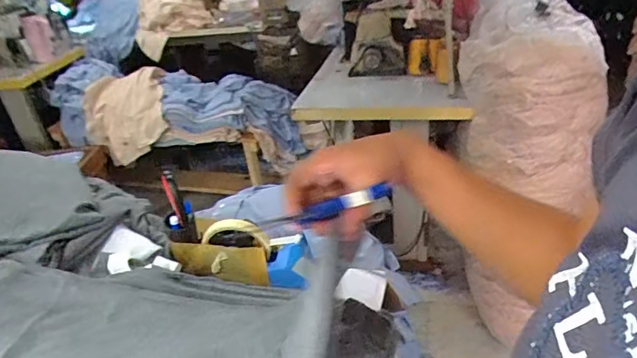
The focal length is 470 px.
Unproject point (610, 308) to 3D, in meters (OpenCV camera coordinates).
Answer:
(0.120, 0.053, 0.194)

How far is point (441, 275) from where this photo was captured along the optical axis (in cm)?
164.2

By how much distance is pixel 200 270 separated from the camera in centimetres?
62.2

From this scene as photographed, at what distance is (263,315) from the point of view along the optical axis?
454 mm

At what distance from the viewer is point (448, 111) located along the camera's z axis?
123.6cm

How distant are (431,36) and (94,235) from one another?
3.525 feet

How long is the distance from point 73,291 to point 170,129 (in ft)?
4.062

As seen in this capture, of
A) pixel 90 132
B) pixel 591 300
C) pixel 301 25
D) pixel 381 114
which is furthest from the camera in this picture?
pixel 90 132

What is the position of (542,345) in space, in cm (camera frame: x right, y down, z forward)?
(10.2, 7.6, 21.3)

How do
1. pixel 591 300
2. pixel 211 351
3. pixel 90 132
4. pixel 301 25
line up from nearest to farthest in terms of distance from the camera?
pixel 591 300
pixel 211 351
pixel 301 25
pixel 90 132

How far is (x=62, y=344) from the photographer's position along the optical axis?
44.2cm

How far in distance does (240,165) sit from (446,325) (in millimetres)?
1108

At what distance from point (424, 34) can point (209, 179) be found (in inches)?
42.61

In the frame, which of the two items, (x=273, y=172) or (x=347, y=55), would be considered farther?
(x=273, y=172)

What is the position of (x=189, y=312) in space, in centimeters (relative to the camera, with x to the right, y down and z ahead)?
(-12.9, 13.4, 47.2)

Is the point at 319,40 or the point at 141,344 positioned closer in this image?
the point at 141,344

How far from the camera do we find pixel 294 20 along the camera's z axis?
166.0 cm

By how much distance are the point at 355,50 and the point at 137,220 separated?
36.92 inches

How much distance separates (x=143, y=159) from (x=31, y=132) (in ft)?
2.497

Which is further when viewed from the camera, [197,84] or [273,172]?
[273,172]

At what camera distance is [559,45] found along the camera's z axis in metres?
1.093

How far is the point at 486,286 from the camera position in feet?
4.686

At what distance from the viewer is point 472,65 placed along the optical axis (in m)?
1.167
